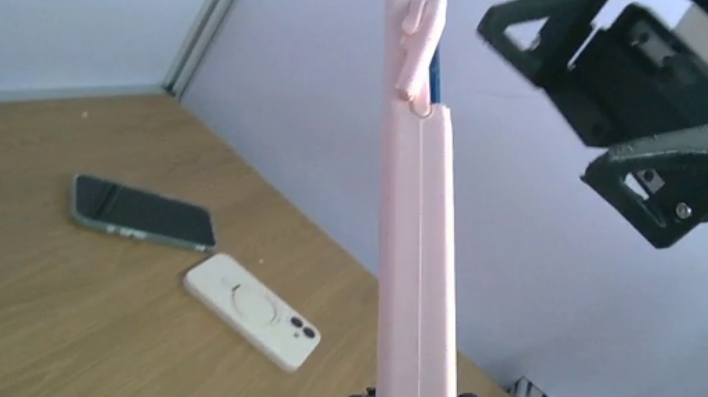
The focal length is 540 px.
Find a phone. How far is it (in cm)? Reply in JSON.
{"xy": [104, 206], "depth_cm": 54.8}
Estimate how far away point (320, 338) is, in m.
0.607
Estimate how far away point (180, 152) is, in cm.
72.2
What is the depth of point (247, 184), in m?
0.770
